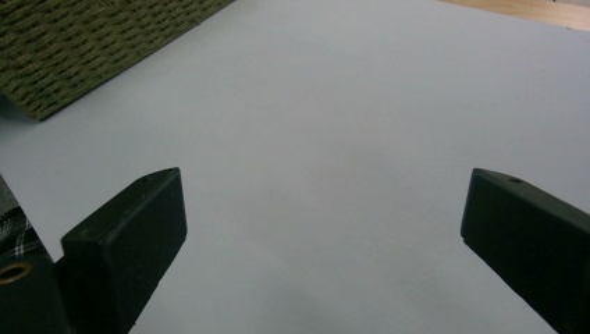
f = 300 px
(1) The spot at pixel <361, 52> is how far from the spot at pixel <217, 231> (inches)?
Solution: 10.0 inches
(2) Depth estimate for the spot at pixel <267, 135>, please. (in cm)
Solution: 28.8 centimeters
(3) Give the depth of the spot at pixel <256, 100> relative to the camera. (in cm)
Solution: 32.0 centimeters
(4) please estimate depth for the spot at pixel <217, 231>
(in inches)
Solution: 9.2 inches
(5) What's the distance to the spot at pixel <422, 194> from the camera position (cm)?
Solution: 23.2 centimeters
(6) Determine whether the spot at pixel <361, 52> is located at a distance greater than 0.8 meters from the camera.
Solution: no
